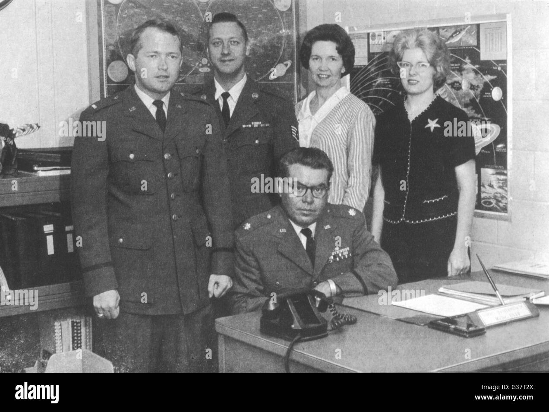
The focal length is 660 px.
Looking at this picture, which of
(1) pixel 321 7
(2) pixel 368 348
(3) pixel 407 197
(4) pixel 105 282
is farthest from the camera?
(1) pixel 321 7

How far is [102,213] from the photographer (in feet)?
7.05

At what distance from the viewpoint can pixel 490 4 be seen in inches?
101

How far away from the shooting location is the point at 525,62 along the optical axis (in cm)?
246

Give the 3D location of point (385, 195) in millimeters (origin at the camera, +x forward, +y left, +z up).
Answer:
(2629, -444, 40)

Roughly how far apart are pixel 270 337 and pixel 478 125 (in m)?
1.47

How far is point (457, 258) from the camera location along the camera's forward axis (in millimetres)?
2461

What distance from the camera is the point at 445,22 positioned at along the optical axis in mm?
2739

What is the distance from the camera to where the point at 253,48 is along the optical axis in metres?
3.13

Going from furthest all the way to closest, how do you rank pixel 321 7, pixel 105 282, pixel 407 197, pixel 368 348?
pixel 321 7 > pixel 407 197 > pixel 105 282 > pixel 368 348

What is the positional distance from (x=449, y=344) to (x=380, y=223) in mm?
1101

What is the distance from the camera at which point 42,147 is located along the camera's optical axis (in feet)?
8.69

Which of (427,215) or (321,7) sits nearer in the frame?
(427,215)

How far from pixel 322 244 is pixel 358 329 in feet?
1.71

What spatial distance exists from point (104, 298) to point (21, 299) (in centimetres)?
47

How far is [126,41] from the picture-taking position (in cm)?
274

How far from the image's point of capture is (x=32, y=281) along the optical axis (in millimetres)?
2441

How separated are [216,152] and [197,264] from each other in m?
0.40

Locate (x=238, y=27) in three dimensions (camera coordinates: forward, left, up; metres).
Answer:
(2.60, 0.14, 0.70)

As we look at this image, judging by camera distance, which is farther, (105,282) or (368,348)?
(105,282)

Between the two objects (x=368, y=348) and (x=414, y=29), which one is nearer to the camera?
(x=368, y=348)

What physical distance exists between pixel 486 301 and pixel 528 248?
756 mm

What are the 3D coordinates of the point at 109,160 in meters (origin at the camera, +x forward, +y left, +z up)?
(2.18, 0.55, 0.15)
